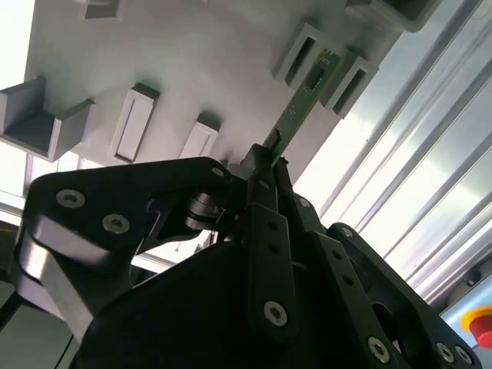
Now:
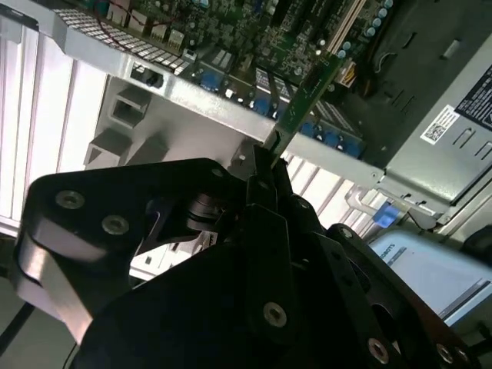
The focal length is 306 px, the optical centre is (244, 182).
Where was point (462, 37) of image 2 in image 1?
out of view
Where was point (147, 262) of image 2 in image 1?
hidden
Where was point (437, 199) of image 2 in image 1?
out of view
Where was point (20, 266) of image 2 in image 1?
on the gripper
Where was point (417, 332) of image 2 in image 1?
on the gripper
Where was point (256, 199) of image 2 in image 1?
on the gripper
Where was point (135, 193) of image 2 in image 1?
on the gripper
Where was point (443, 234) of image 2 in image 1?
out of view
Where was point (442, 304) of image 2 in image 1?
out of view
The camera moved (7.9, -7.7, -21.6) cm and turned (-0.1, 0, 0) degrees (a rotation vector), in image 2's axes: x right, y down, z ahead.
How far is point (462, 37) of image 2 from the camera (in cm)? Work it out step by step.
Same point in image 1: out of view, so can't triangulate
Depth ≈ 19.7 cm
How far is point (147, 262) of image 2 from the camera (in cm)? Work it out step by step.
Same point in image 1: hidden, so can't triangulate
Depth ≈ 50.3 cm
